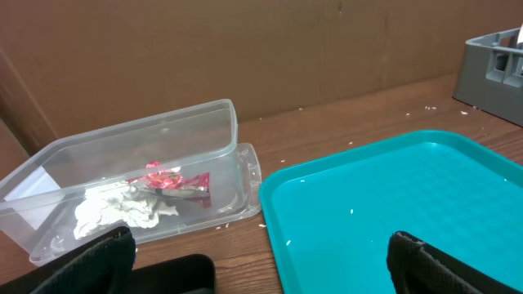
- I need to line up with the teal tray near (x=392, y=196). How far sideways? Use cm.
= right 15.9
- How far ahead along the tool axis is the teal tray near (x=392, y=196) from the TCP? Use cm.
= 19.3
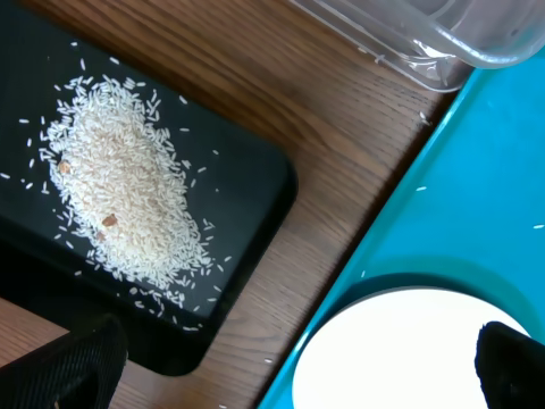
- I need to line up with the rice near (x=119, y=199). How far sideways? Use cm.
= left 13.3
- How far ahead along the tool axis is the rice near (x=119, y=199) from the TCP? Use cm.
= 17.2
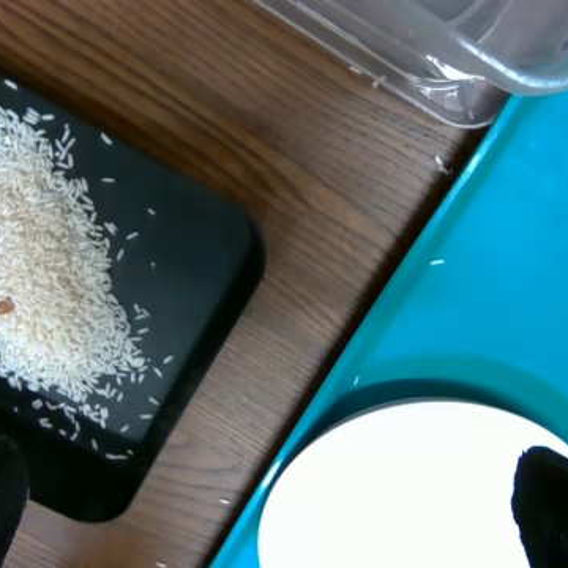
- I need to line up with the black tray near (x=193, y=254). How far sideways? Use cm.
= left 3.9
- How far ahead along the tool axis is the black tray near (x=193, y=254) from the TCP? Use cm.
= 17.0
